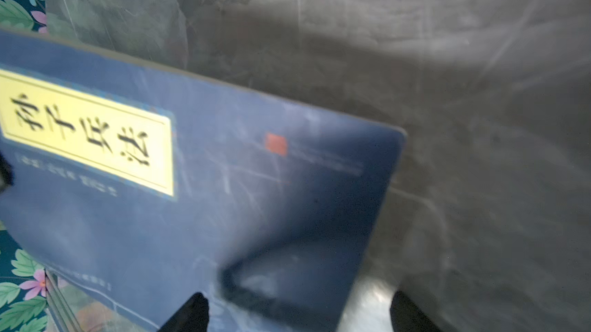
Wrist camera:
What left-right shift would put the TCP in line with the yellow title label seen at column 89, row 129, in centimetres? Something like 8.4 cm left.
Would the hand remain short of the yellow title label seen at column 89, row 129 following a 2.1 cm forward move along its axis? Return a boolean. True
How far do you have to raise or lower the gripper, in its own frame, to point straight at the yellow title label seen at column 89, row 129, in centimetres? Just 5.9 cm up.
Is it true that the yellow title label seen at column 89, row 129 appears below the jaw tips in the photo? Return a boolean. False.
